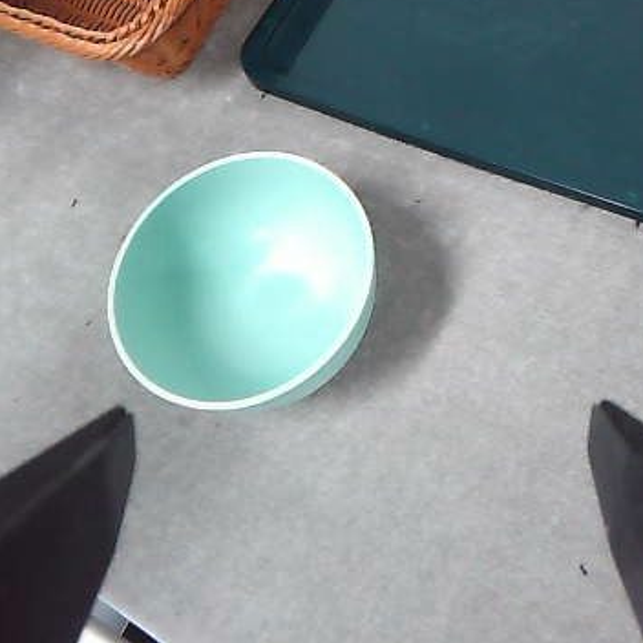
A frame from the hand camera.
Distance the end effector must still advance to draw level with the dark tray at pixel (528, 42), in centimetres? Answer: 33.4 cm.
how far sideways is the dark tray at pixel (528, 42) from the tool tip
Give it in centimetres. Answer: Right by 8.7 cm.
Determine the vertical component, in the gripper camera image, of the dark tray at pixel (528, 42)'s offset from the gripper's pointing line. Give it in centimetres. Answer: Up by 0.9 cm.
